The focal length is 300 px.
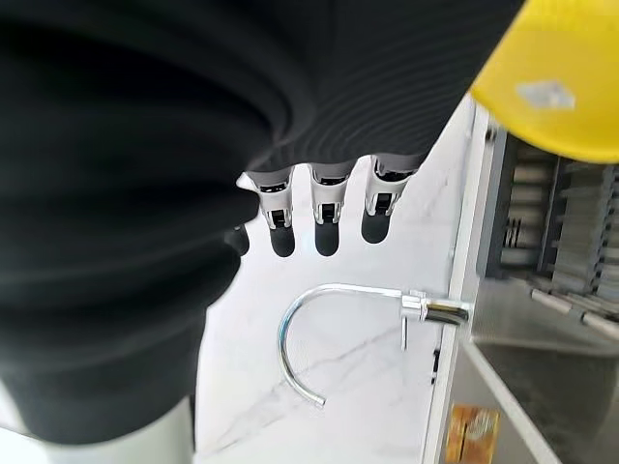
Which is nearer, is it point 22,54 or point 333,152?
point 22,54

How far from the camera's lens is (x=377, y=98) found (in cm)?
7.4

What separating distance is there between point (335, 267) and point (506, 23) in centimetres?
62.2

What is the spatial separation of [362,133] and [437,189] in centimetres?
56.8

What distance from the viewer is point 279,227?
184mm

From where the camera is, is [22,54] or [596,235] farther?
[596,235]

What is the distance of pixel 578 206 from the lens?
0.39 metres

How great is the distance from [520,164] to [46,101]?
0.51m

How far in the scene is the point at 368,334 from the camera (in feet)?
2.26

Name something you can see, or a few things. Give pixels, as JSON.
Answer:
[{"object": "plate", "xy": [561, 77]}]

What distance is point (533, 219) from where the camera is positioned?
42.8cm

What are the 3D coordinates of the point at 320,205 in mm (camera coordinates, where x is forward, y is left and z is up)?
(170, -14, 23)

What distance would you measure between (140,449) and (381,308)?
0.65 m

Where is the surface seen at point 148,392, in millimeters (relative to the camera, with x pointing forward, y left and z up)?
(64, 31, -31)

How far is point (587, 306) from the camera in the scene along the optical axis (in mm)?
281

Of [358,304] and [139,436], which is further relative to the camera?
[358,304]

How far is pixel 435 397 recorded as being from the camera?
2.039ft

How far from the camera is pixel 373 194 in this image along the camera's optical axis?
170 mm
